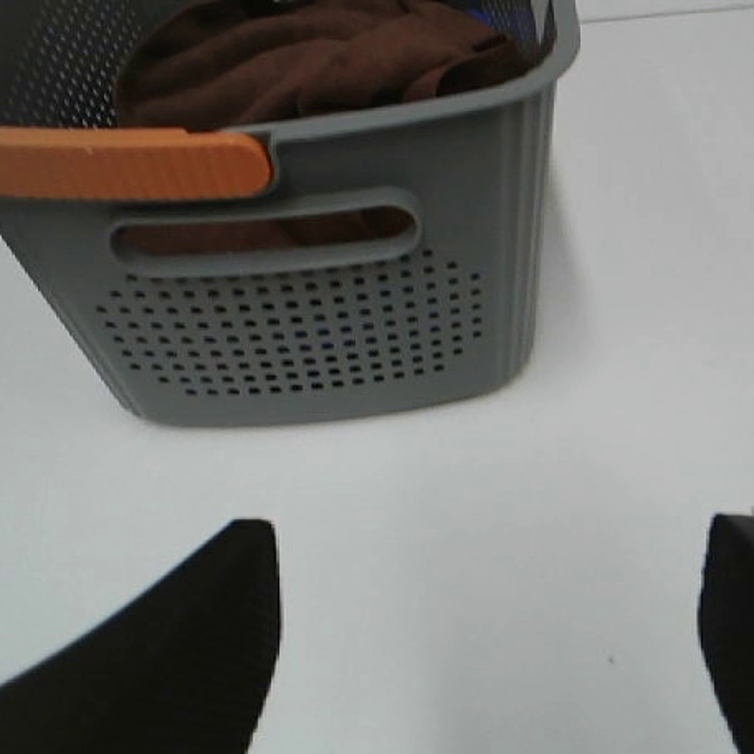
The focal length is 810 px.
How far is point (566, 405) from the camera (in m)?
0.45
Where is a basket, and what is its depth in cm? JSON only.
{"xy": [328, 316], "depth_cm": 36.9}
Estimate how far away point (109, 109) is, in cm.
50.6
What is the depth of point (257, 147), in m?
0.28
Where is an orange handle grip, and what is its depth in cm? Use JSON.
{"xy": [113, 162], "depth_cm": 28.4}
